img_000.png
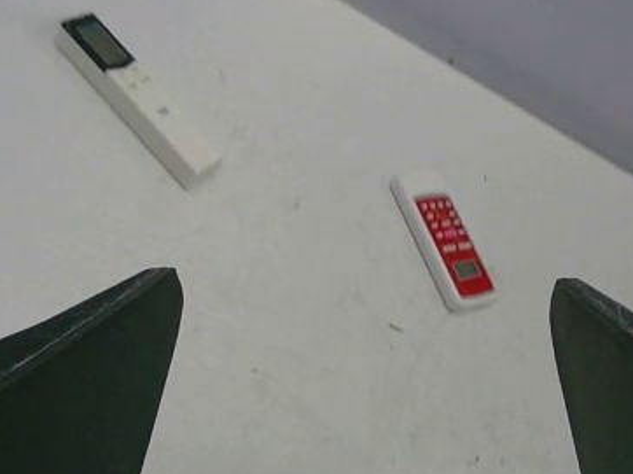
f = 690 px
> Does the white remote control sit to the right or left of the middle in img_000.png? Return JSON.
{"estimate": "left"}
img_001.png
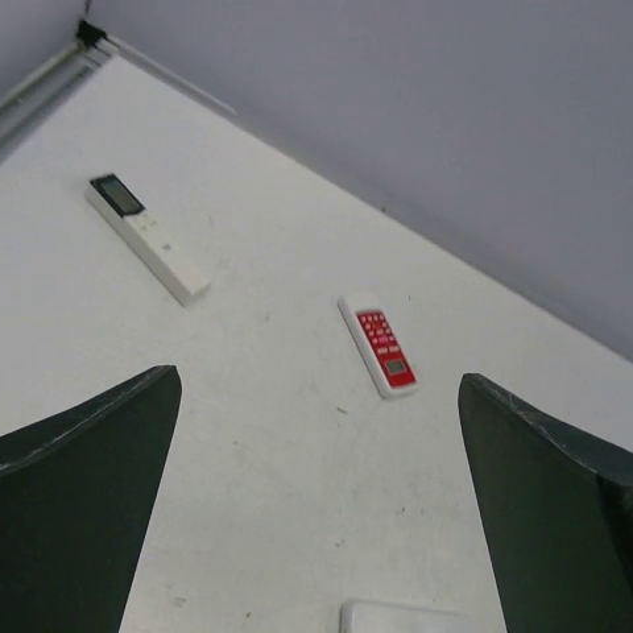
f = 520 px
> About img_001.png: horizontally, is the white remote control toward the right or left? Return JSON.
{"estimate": "left"}
